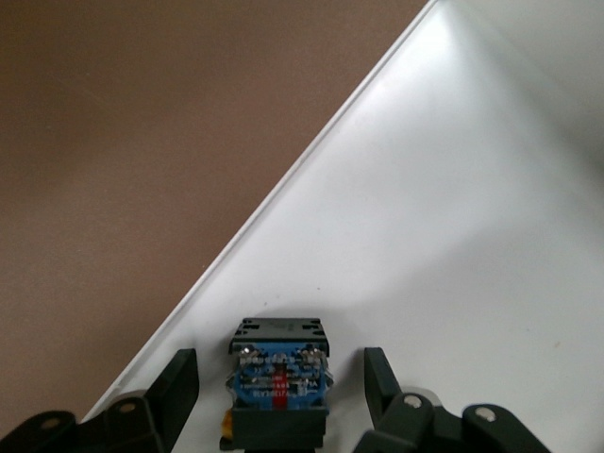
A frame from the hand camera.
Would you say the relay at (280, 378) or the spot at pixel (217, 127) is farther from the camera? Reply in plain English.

Given the relay at (280, 378) and the spot at pixel (217, 127), the farther one from the lens is the spot at pixel (217, 127).

